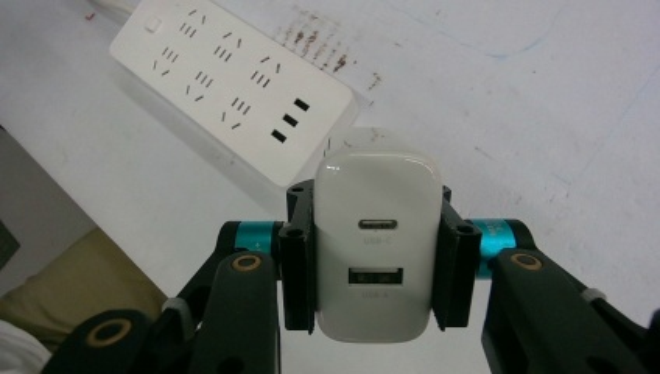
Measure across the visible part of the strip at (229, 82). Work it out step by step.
Actual span ≈ 8.5 cm
Opposite edges: (198, 123), (266, 36)
Span in the image = √((266 - 198)² + (123 - 36)²) = 110 px
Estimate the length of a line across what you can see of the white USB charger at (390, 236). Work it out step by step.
Actual span ≈ 3.0 cm
Opposite edges: (316, 236), (436, 236)
Span in the image = 436 - 316 = 120 px
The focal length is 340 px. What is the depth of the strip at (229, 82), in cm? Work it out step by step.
Distance = focal length × actual span / span in the image = 340 × 8.5 / 110 = 26.3 cm
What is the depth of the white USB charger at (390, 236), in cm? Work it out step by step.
Distance = focal length × actual span / span in the image = 340 × 3.0 / 120 = 8.5 cm
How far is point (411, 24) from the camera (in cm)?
26.6
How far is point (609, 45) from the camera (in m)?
0.231
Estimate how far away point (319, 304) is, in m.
0.090
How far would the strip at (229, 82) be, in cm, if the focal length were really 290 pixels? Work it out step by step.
Distance = focal length × actual span / span in the image = 290 × 8.5 / 110 = 22.4 cm
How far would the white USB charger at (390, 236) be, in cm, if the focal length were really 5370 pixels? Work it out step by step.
Distance = focal length × actual span / span in the image = 5370 × 3.0 / 120 = 134.2 cm
